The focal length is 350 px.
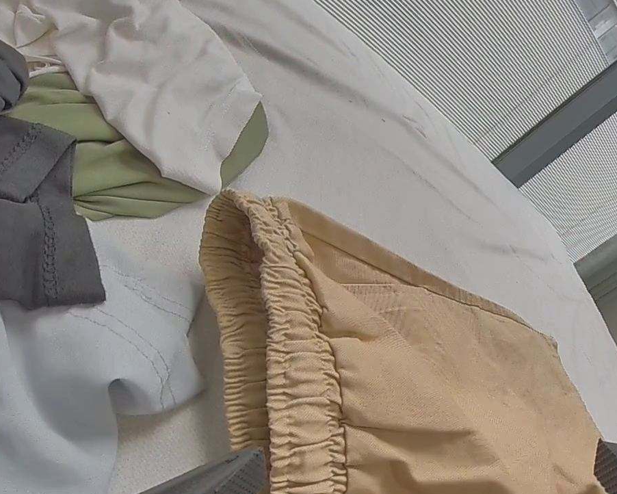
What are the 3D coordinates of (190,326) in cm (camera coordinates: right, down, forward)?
(-5.6, 3.6, 16.6)

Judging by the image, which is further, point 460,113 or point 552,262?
point 460,113

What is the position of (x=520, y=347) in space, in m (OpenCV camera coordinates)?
(0.226, 0.110, 0.327)

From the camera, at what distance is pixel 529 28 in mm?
940

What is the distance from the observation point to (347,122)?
418mm

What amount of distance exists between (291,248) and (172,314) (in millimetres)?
61

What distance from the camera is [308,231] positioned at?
0.217 m

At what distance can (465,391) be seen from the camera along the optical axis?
0.228 m

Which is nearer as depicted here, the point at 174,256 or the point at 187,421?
the point at 187,421

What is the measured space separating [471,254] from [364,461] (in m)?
0.360

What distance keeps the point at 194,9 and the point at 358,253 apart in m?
0.314

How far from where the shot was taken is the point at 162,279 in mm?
164

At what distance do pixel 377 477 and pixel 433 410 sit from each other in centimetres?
3.9

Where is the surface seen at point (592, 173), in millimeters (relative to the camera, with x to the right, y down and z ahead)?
(1168, -344, 1161)

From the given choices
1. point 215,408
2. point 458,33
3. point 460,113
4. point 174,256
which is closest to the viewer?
point 215,408

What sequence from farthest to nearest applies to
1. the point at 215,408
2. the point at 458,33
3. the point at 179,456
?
1. the point at 458,33
2. the point at 215,408
3. the point at 179,456

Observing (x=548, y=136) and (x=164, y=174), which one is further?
(x=548, y=136)

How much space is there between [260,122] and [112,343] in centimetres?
21.1

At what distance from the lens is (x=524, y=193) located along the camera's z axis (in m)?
1.283

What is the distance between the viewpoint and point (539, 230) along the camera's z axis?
96.2 centimetres

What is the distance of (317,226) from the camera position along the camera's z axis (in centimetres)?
22.0

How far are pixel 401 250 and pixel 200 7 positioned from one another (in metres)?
0.339

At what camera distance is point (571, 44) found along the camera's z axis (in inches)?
36.89
